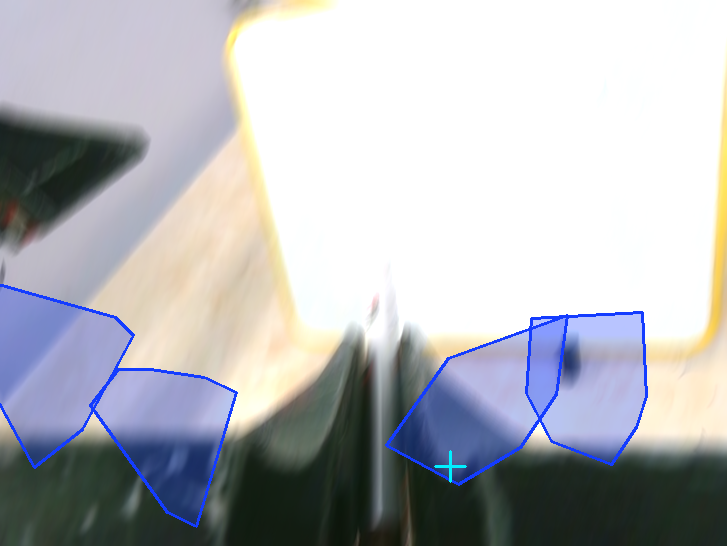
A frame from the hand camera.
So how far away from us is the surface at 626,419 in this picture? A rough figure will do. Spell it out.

Fourteen inches

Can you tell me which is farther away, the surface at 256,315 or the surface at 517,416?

The surface at 256,315

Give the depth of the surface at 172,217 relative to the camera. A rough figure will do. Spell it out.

Twenty-nine inches

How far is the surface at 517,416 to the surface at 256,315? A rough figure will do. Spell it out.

Twelve inches

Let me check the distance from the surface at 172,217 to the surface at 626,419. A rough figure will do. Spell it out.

Twenty-five inches

